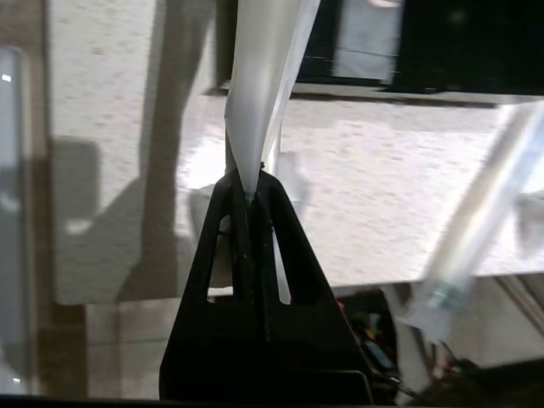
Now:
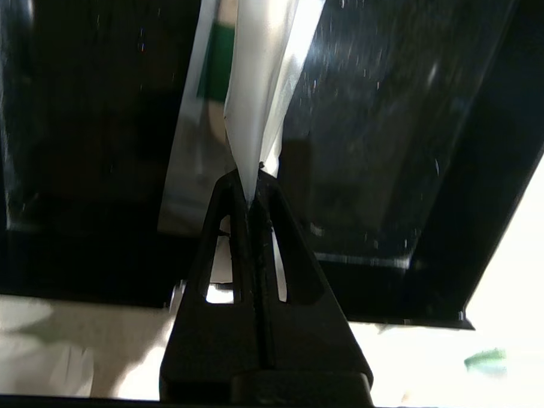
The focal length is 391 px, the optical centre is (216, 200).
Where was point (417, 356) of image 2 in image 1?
[528, 176]
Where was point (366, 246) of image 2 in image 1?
[474, 75]
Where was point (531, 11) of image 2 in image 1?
out of view
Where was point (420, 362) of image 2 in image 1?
[532, 181]
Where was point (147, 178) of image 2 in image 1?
[329, 29]
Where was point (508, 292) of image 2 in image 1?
out of view
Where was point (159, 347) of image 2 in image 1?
[338, 185]
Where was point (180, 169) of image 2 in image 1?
[352, 18]
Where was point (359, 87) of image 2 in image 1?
out of view
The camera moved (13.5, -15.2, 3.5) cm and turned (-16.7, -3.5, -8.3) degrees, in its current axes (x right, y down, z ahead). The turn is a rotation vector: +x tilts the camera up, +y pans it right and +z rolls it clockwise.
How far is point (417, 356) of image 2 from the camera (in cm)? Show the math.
In image 1: (528, 176)
Lens distortion: small
Corrected for the turn = (528, 176) rotated by (16.7, 3.5, 8.3) degrees = (594, 105)
Parallax in y = 105 − 356 = -251 px
Pixels from centre = 105 − 200 = -95 px
Depth = (focal length × move down − pixels from centre × move ahead) ÷ parallax = (391 × (-15.2) − (-95) × 3.5) ÷ (-251) = (-5943.2 − (-332.5)) ÷ (-251) = -5610.7 ÷ (-251) = 22.4 cm
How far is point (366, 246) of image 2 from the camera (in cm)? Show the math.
In image 1: (474, 75)
Lens distortion: small
Corrected for the turn = (474, 75) rotated by (16.7, 3.5, 8.3) degrees = (578, -26)
Parallax in y = -26 − 246 = -272 px
Pixels from centre = -26 − 200 = -226 px
Depth = (focal length × move down − pixels from centre × move ahead) ÷ parallax = (391 × (-15.2) − (-226) × 3.5) ÷ (-272) = (-5943.2 − (-791)) ÷ (-272) = -5152.2 ÷ (-272) = 18.9 cm
